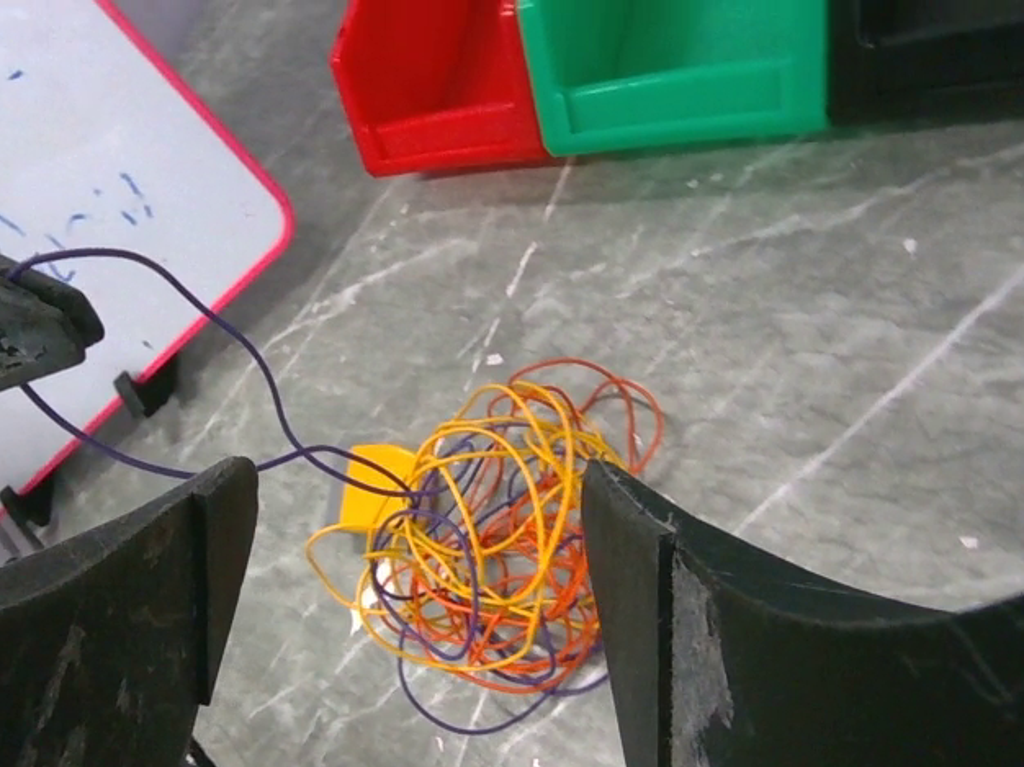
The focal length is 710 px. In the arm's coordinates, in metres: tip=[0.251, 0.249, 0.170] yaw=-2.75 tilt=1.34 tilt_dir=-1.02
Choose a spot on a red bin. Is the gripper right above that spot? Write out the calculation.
Red bin: pixel (429, 66)
Going straight down, the gripper lands at: (669, 581)
Gap right in the picture ≈ -0.096 m
Gap up in the picture ≈ 0.306 m
Picture right, in the arm's axes = (cos(yaw), sin(yaw)) = (cos(-2.75), sin(-2.75)) = (-0.924, -0.382)
Picture up, in the arm's axes = (-sin(yaw), cos(yaw)) = (0.382, -0.924)
Move = gap right · picture right + gap up · picture up = -0.096 · (-0.924, -0.382) + 0.306 · (0.382, -0.924) = (0.206, -0.246) m
Target = tip + move = (0.251, 0.249) + (0.206, -0.246) = (0.457, 0.003) m
Length of the move = √(0.206² + (-0.246)²) = 0.321 m
Lined up (within 0.02 m)? 0.321 ≥ 0.02, so no
